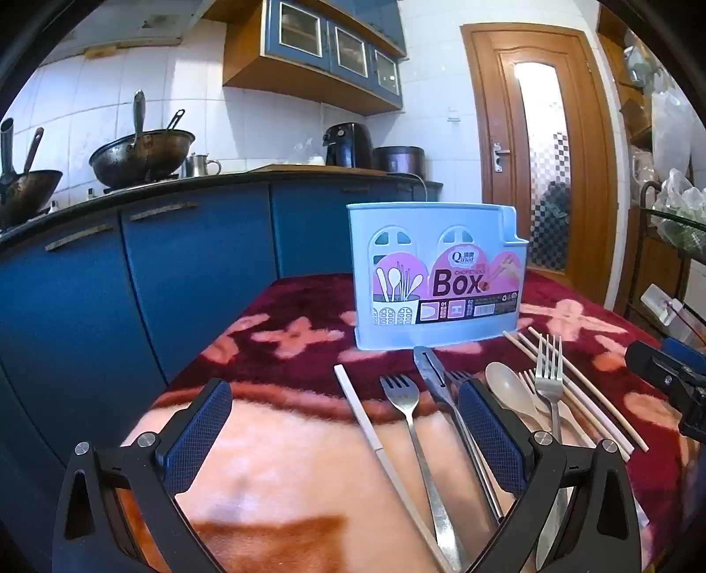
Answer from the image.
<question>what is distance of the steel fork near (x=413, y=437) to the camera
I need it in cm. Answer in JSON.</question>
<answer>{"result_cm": 14.9}</answer>
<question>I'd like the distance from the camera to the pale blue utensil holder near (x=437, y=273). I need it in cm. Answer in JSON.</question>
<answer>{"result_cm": 23.6}</answer>
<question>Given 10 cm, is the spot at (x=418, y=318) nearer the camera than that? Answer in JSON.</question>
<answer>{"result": false}</answer>
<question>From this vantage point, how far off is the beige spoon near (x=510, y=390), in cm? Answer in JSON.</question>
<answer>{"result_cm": 16.8}</answer>
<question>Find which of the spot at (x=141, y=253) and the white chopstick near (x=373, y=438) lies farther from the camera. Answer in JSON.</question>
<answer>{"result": "spot at (x=141, y=253)"}</answer>
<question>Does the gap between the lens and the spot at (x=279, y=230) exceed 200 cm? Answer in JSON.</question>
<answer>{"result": false}</answer>
